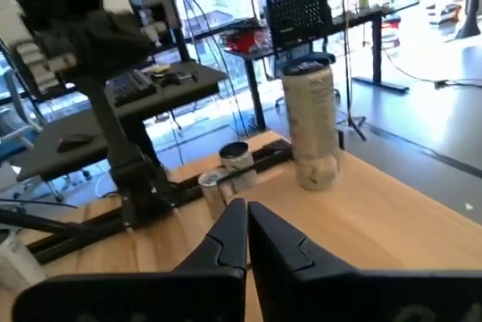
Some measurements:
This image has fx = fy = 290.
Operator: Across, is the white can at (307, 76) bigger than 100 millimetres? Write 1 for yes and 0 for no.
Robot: 0
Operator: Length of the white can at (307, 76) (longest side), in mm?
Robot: around 160 millimetres
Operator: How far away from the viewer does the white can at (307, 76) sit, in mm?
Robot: around 311 millimetres
